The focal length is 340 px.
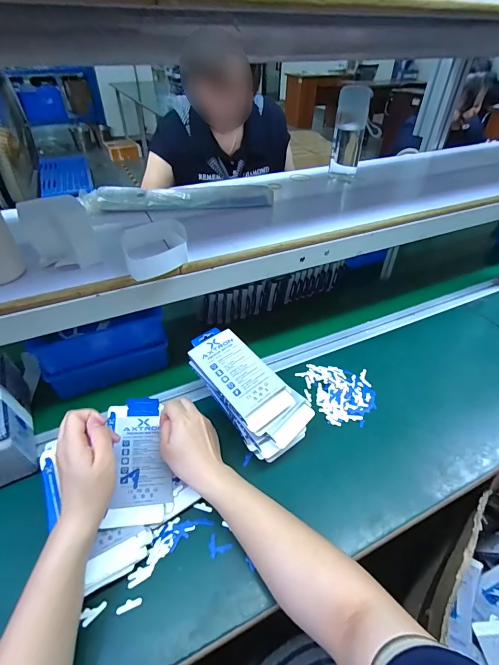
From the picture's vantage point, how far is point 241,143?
1.008m

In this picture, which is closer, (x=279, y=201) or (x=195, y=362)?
(x=195, y=362)

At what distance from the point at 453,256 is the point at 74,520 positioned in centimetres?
129.9

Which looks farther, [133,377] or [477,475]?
[133,377]

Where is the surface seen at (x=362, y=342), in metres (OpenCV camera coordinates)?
(0.225, 0.021, 0.680)

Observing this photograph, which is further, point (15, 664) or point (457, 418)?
point (457, 418)

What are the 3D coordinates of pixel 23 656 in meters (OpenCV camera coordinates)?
(-0.193, 0.276, 0.291)

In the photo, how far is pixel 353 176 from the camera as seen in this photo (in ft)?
2.350

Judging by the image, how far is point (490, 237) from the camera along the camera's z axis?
3.764 feet

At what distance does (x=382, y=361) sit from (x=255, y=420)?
313mm

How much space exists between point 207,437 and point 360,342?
38.0 centimetres

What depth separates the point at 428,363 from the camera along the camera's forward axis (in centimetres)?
65.4

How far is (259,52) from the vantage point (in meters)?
0.784

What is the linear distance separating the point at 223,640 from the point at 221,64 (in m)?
1.012

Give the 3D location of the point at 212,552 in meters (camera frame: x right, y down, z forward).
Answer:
(-0.045, 0.264, 0.411)

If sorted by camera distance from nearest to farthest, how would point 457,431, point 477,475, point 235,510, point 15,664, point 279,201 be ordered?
1. point 15,664
2. point 235,510
3. point 477,475
4. point 457,431
5. point 279,201

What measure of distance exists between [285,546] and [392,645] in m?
0.123

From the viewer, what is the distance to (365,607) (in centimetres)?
31.5

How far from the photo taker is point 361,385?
0.598 m

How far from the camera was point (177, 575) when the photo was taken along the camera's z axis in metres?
0.396

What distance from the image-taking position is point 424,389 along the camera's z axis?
1.994 feet

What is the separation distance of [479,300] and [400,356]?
30.3 cm

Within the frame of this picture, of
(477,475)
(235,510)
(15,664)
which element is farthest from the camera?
(477,475)
